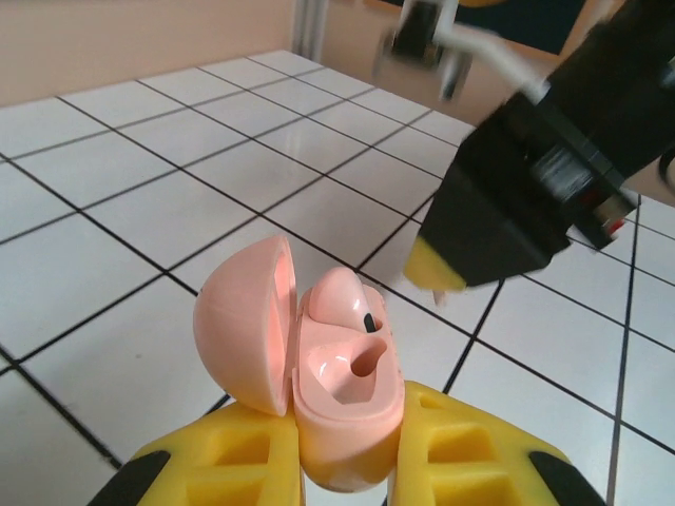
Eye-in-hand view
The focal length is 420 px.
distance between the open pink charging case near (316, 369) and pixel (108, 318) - 9in
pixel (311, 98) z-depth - 23in
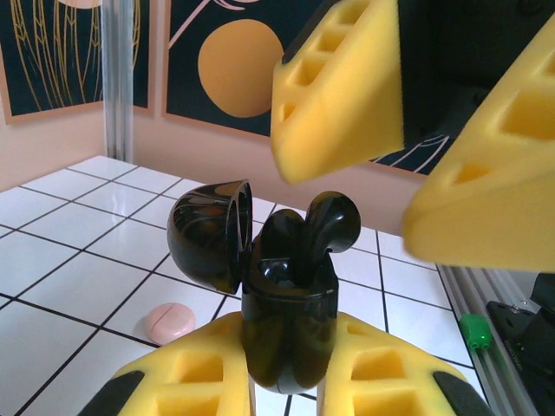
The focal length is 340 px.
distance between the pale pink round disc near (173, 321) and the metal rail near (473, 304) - 17in
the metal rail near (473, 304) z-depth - 20in
